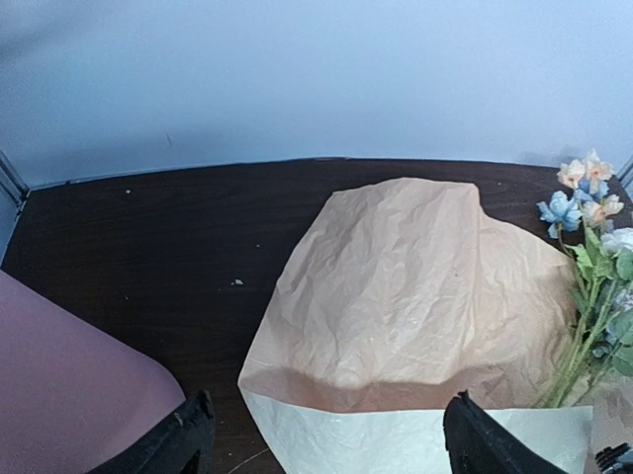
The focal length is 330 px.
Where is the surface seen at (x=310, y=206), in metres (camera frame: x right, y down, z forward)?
(-0.019, -0.047, 0.394)

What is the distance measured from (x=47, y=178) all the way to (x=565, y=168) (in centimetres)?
79.2

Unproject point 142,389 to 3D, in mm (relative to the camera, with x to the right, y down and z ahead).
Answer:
(-123, 96, 186)

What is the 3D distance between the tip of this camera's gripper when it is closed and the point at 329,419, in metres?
0.136

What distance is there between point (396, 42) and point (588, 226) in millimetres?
378

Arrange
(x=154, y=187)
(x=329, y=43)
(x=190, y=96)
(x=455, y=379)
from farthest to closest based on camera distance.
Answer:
(x=154, y=187) > (x=190, y=96) > (x=329, y=43) > (x=455, y=379)

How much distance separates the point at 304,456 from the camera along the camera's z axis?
0.215m

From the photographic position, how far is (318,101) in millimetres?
382

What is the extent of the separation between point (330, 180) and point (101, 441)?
370 mm

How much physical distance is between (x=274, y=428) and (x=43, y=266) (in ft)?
1.166

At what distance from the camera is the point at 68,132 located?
34.4 cm

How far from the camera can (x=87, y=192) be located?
15.22 inches

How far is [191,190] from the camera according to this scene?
39.7 cm

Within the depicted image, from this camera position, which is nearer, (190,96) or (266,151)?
(190,96)

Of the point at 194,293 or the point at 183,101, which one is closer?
the point at 194,293

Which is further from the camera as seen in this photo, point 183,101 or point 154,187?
point 154,187

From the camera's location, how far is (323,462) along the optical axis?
0.698ft

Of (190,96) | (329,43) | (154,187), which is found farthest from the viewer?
(154,187)

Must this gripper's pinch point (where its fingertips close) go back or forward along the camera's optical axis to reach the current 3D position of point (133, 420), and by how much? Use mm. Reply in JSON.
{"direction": "forward", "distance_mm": 67}

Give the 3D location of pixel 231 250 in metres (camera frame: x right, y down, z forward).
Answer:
(-0.103, 0.004, 0.354)

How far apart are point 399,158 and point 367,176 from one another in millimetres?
66

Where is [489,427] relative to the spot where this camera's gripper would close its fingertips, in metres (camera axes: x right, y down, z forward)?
(0.040, -0.007, -0.025)

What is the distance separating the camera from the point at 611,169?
0.384 m

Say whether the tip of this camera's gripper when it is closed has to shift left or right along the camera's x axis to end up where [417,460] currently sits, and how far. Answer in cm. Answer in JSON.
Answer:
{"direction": "right", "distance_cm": 7.0}

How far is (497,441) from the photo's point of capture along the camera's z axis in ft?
0.202

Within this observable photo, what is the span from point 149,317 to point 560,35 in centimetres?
60.1

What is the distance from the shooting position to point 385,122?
419 millimetres
